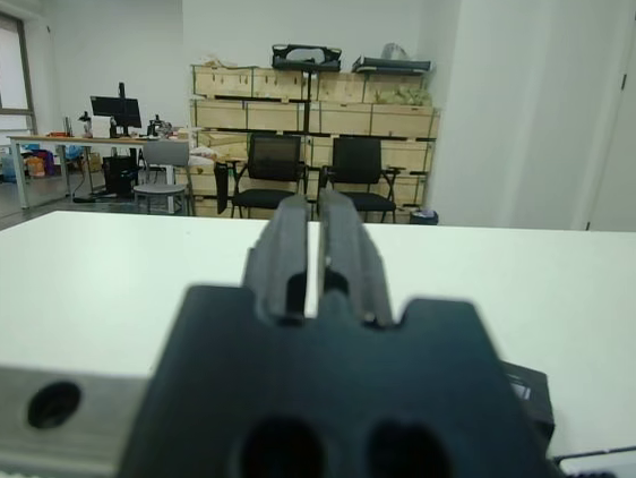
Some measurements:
- lens-to-spot at <610, 36> distance (meters): 2.01
- the spot at <204, 187> z distance from camera (meters): 2.55
- the spot at <72, 165> to the spot at <224, 91> depth separation (meters): 0.90
- nearer item, the spot at <501, 15> vs the spot at <211, 141>: spot at <501, 15>
- the spot at <170, 257> distance from lens (meters): 0.46
